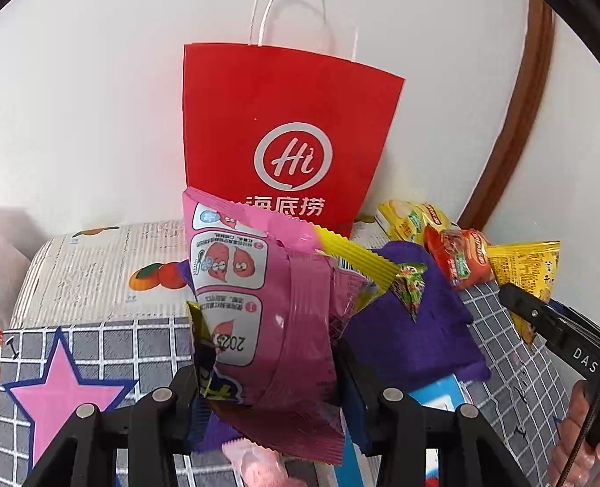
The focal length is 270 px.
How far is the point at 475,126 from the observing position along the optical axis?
1.547ft

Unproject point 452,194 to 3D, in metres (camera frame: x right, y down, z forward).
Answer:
(0.388, -0.133, 0.599)

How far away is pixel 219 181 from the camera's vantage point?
0.895 ft

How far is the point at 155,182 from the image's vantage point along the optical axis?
0.35m

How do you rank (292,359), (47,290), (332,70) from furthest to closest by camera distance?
(47,290), (332,70), (292,359)

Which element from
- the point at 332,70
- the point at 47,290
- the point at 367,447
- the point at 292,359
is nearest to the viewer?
the point at 367,447

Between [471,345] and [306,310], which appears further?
[471,345]

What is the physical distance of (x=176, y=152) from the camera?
33.6 cm

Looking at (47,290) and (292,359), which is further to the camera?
(47,290)

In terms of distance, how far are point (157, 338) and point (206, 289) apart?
223mm

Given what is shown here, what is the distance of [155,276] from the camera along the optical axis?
1.021 ft

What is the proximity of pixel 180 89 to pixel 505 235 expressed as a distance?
774 millimetres

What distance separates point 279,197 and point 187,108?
0.480 ft

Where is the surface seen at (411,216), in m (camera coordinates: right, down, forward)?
(0.197, -0.050, 0.446)

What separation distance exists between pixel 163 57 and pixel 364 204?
0.43 meters

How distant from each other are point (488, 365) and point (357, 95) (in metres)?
0.40

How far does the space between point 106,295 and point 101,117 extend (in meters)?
0.24

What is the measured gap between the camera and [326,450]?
8.0 cm

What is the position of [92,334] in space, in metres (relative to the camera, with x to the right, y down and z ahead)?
(-0.228, 0.094, 0.219)

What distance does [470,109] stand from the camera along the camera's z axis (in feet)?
1.43

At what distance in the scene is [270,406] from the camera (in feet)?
0.26

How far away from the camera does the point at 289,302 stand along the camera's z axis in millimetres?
83

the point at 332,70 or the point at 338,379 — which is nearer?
the point at 338,379
